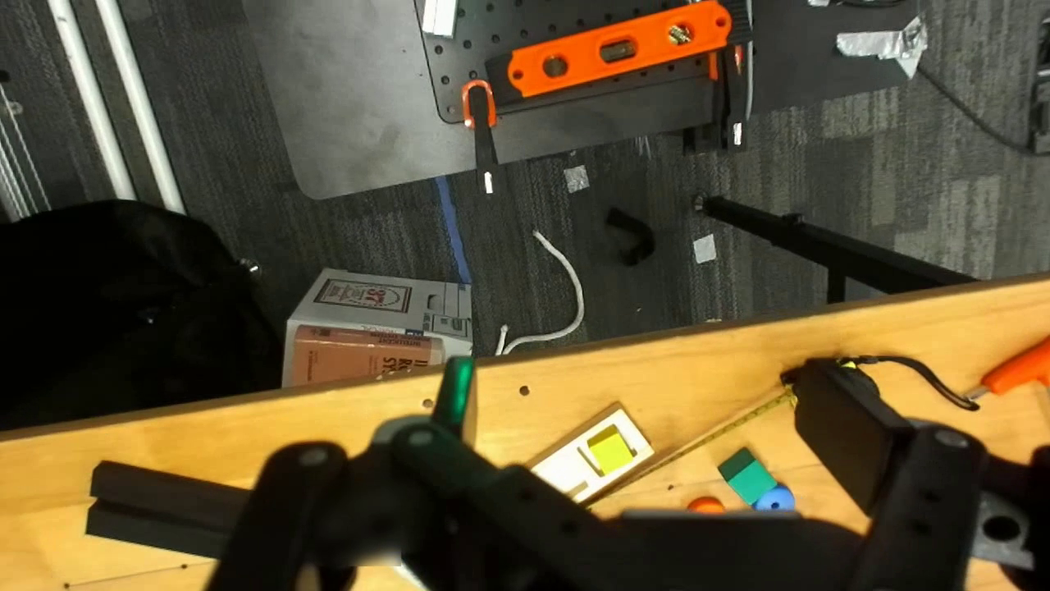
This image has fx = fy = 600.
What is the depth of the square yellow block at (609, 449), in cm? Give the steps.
Physical size ≈ 3.6 cm
Opposite edges: (600, 431), (619, 467)
Size in pixels = √((619 - 600)² + (467 - 431)²) = 41 px
Distance from the camera = focal length × physical size / size in pixels = 600 × 3.6 / 41 = 52.7 cm
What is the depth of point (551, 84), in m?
0.539
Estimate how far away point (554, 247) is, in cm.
137.5
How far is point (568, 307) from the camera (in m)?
1.424
